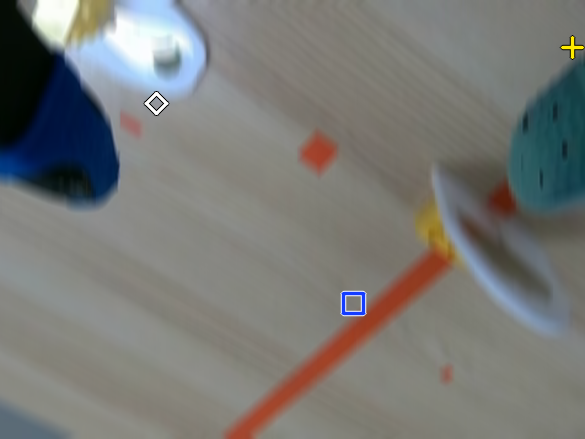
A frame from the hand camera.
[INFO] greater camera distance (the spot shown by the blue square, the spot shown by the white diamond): the spot shown by the blue square
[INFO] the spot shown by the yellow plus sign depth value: 0.265 m
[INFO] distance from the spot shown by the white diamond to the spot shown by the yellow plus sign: 0.241 m
